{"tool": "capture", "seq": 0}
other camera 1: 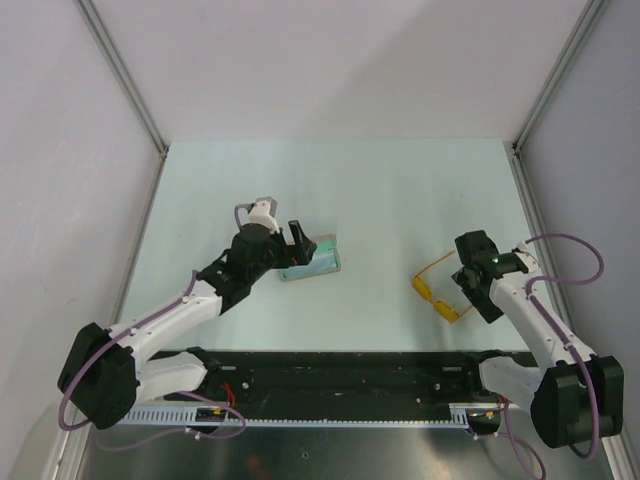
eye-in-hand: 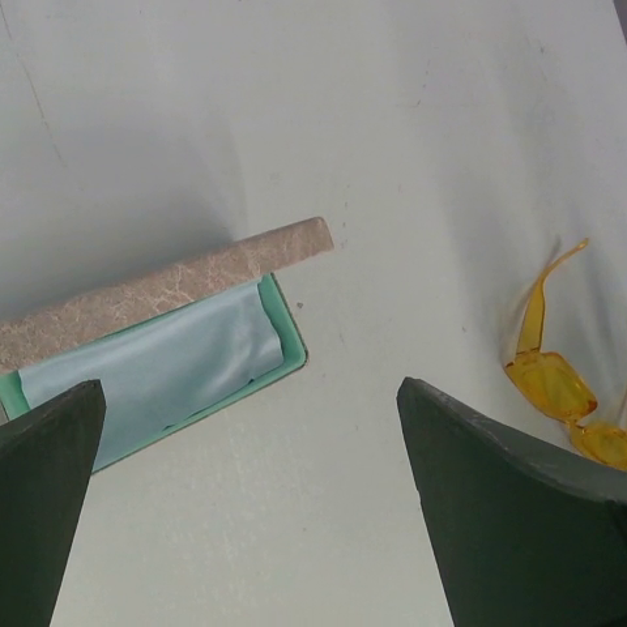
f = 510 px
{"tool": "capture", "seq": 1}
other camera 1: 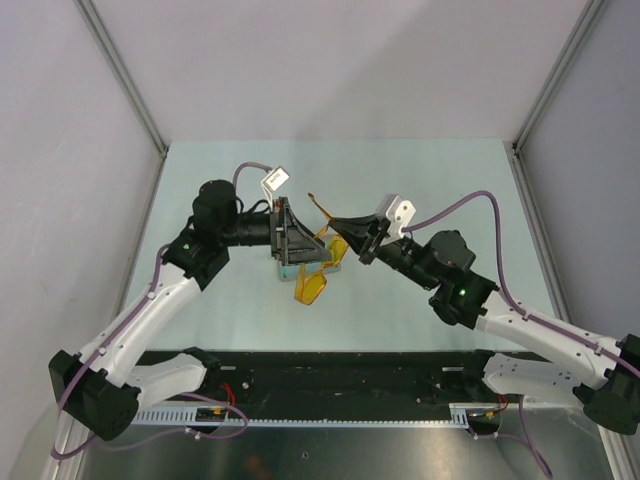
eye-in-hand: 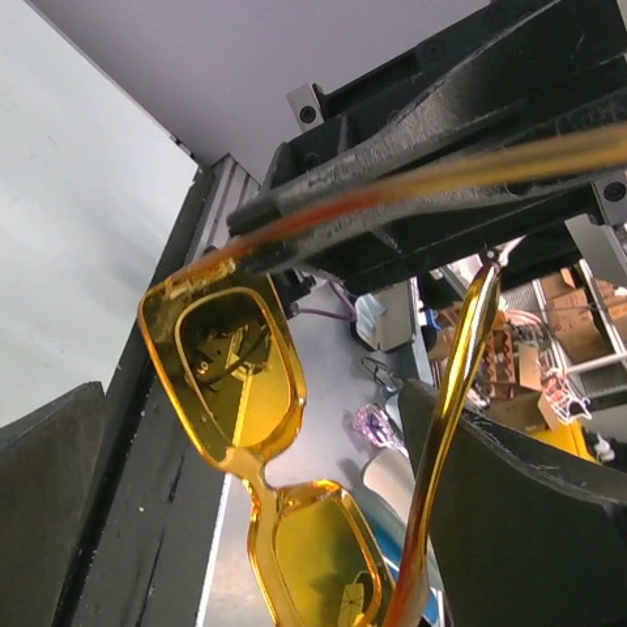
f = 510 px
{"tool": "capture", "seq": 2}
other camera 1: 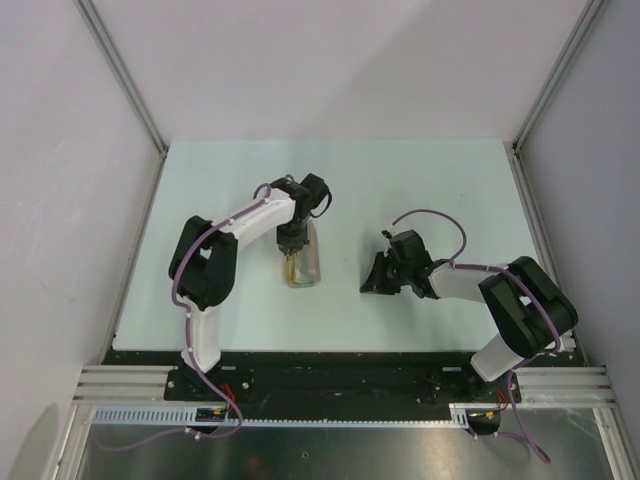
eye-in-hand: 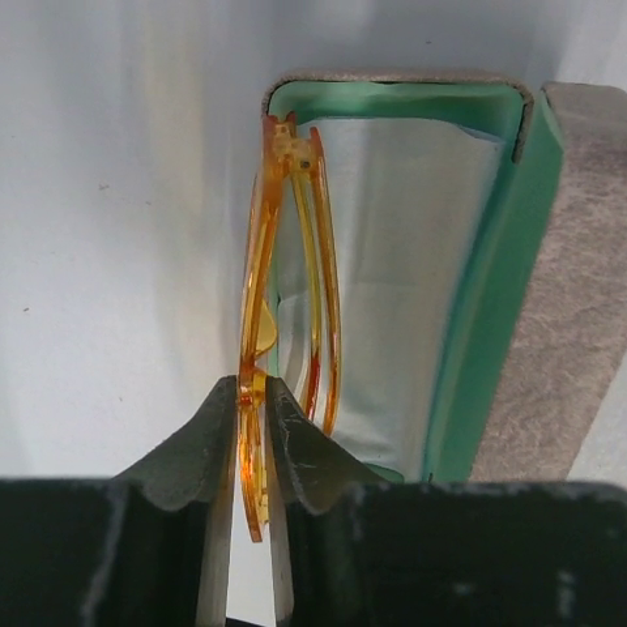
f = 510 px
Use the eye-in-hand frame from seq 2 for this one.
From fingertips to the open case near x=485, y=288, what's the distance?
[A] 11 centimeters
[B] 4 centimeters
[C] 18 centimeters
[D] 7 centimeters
[D]

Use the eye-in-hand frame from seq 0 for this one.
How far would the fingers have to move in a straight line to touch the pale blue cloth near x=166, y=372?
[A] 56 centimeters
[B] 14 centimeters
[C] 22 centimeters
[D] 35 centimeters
[B]

